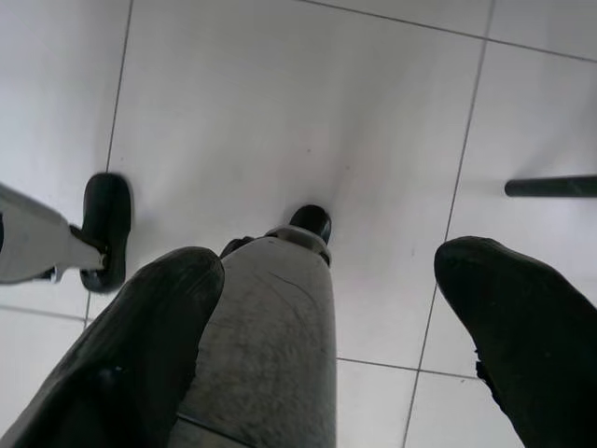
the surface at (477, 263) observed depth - 8.6cm
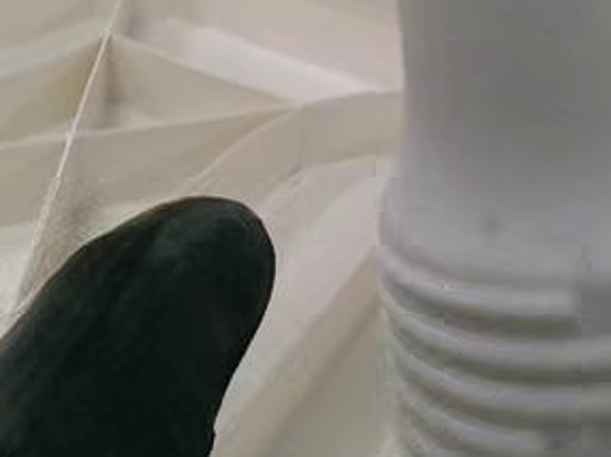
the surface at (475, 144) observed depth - 7.6cm
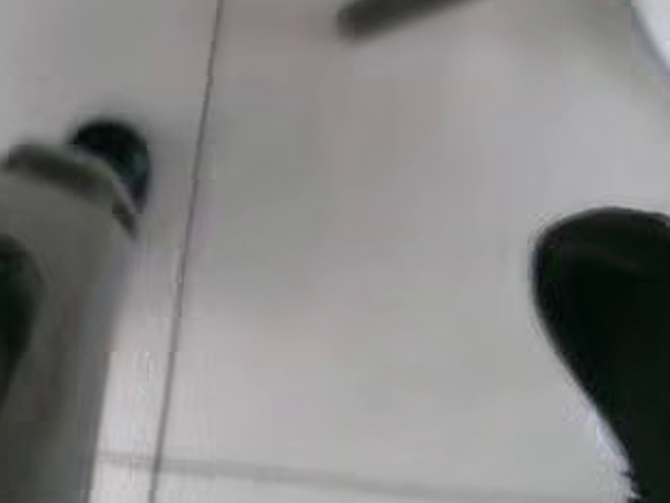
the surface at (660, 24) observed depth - 64.7cm
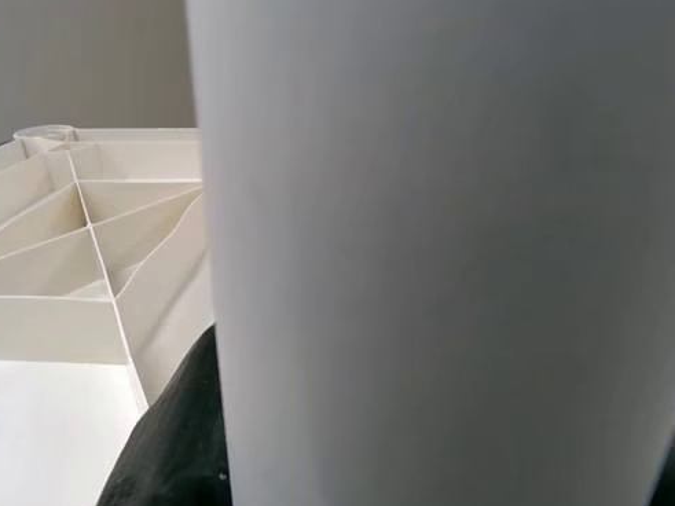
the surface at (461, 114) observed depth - 4.5cm
